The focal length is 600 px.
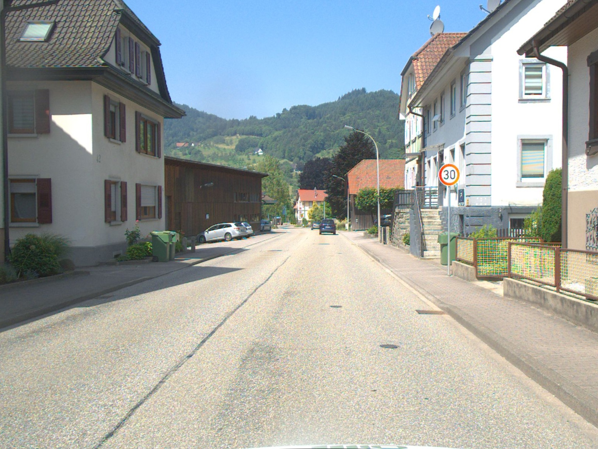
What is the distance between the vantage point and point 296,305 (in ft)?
36.2

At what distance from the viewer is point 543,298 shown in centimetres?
947

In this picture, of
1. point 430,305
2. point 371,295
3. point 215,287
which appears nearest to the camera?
point 430,305

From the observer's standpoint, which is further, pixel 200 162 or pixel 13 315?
pixel 200 162

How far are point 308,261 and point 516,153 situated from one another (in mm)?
8273

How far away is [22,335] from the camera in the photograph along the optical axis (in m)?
8.94

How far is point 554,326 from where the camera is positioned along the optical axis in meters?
8.05

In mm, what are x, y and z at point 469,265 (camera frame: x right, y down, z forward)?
(4235, 983, 14825)

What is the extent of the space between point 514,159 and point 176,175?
37585 mm

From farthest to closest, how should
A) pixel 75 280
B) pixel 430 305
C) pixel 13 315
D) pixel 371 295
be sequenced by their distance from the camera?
1. pixel 75 280
2. pixel 371 295
3. pixel 430 305
4. pixel 13 315

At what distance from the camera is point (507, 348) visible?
23.4 feet

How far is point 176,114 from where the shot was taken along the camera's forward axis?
98.0 feet

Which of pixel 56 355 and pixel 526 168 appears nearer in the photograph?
pixel 56 355

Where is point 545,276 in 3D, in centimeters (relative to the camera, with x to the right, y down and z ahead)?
(404, 81, 971)

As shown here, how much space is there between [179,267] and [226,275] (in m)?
4.02

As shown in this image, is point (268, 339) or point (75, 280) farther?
point (75, 280)

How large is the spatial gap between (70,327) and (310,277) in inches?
321

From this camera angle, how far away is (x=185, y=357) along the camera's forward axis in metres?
6.76

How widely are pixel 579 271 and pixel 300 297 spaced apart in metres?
5.48

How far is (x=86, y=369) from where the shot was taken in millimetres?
6478

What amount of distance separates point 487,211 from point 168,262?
38.0 feet

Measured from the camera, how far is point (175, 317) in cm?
970

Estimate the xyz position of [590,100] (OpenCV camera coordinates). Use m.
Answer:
(5.23, -2.11, 10.59)
